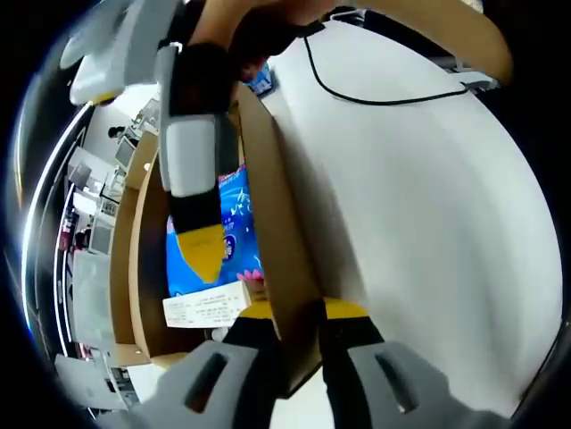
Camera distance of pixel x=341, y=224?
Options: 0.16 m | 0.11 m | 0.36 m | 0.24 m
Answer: 0.16 m
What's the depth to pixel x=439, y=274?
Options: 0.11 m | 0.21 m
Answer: 0.11 m
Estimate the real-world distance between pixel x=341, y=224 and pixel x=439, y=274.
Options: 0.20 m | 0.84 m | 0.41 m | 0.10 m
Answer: 0.10 m
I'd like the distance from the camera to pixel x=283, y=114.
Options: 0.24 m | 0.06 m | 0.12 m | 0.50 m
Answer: 0.24 m
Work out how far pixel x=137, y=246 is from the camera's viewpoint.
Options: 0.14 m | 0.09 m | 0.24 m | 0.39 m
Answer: 0.14 m
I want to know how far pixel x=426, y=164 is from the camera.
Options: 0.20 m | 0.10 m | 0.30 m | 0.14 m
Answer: 0.14 m
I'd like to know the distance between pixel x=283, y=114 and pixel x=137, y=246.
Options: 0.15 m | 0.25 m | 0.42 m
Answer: 0.25 m
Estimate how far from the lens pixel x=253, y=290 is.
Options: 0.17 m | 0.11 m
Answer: 0.11 m
